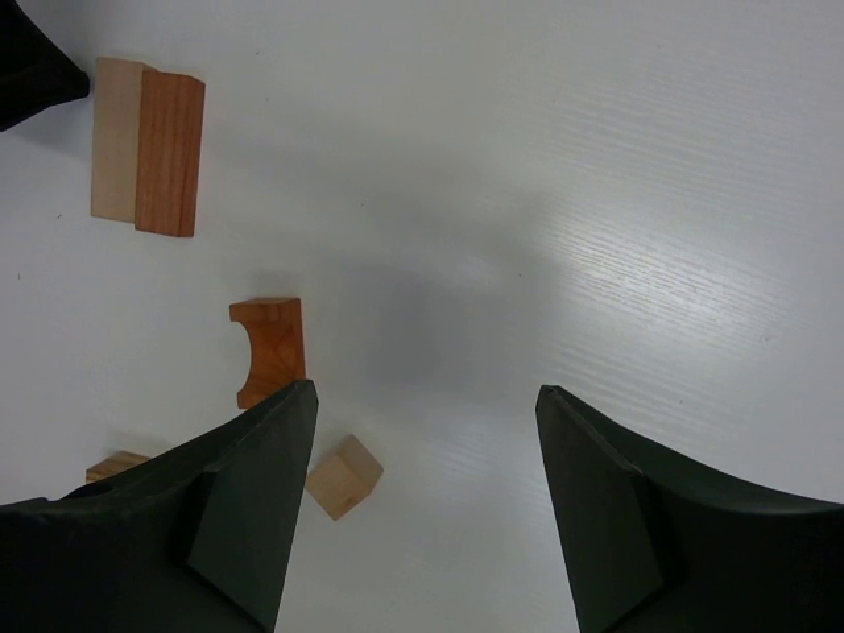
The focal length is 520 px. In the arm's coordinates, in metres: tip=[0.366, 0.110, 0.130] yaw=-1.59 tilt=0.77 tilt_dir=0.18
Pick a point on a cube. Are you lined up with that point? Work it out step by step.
Cube: pixel (344, 476)
Where the gripper would land if it went straight down: (471, 333)
Offset right in the image ≈ -0.067 m
Offset up in the image ≈ -0.078 m
Image right, in the arm's axes = (cos(yaw), sin(yaw)) = (cos(-1.59), sin(-1.59)) = (-0.019, -1.000)
Image up, in the arm's axes = (-sin(yaw), cos(yaw)) = (1.000, -0.019)
Move = offset right · image right + offset up · image up = -0.067 · (-0.019, -1.000) + (-0.078) · (1.000, -0.019) = (-0.077, 0.068) m
Target = tip + move = (0.366, 0.110) + (-0.077, 0.068) = (0.289, 0.178) m
Distance to move = √((-0.077)² + 0.068²) = 0.103 m
Lined up (within 0.02 m)? 0.103 ≥ 0.02, so no
